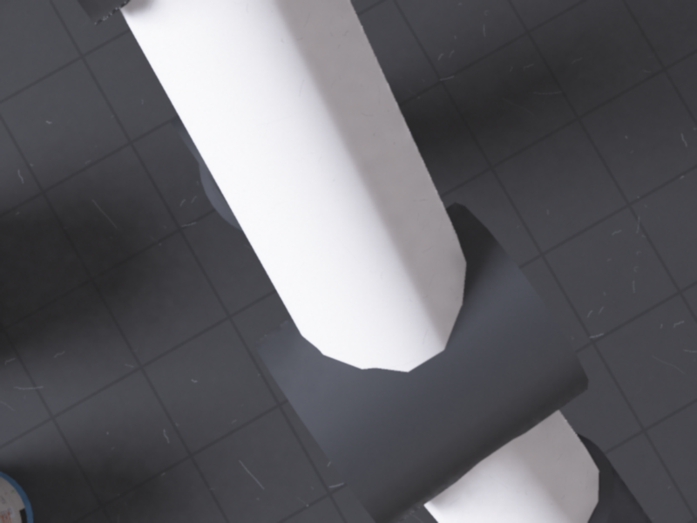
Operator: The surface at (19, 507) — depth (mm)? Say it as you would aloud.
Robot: seven hundred ninety-nine millimetres
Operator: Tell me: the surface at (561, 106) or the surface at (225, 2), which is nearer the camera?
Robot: the surface at (225, 2)
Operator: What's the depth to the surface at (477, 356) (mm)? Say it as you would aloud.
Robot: three hundred ninety-five millimetres
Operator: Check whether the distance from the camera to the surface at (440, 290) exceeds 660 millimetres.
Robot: no
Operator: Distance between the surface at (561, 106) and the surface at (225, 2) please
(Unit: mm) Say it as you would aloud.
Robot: five hundred thirty millimetres
